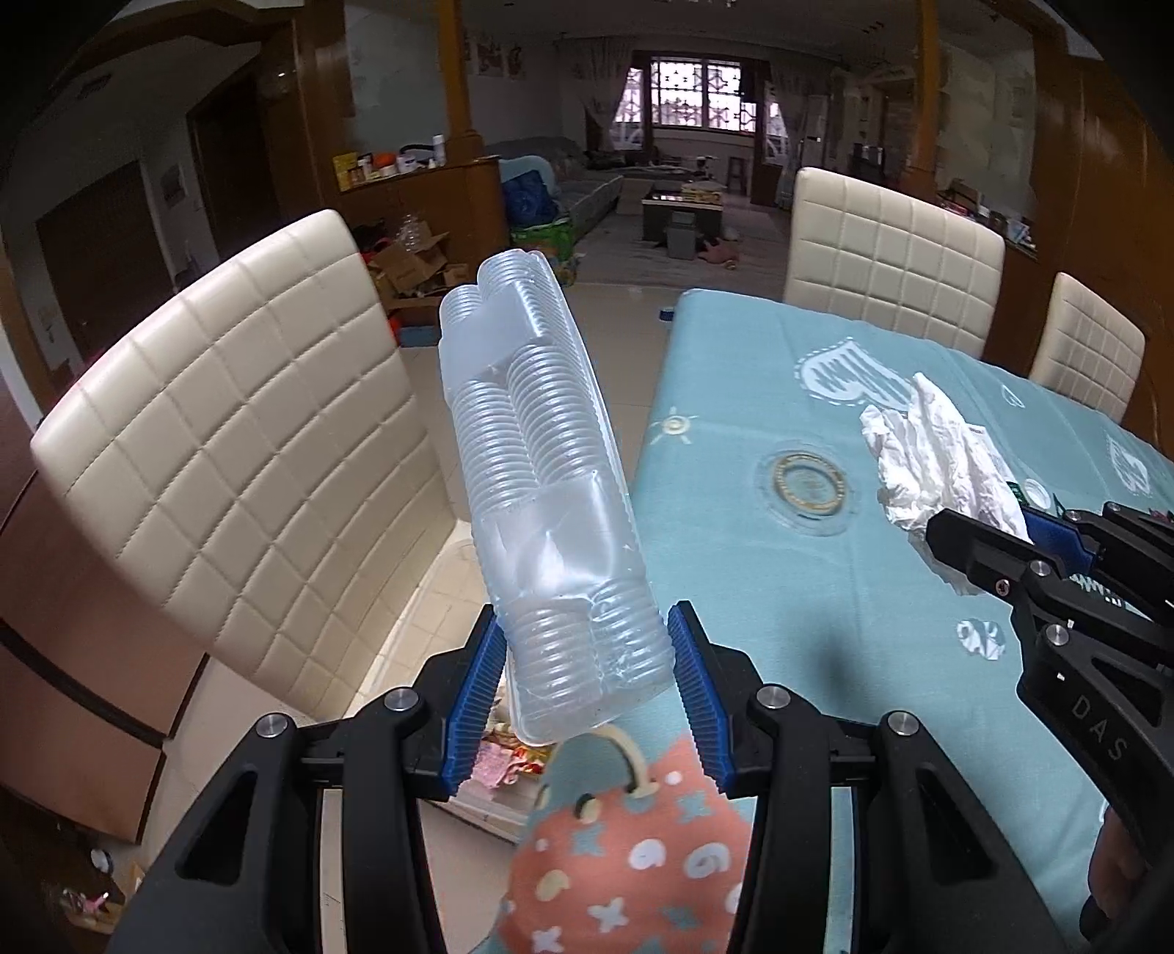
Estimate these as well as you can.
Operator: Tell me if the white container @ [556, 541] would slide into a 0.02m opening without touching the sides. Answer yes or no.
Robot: No.
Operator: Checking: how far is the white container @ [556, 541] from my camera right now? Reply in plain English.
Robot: About 0.114m.
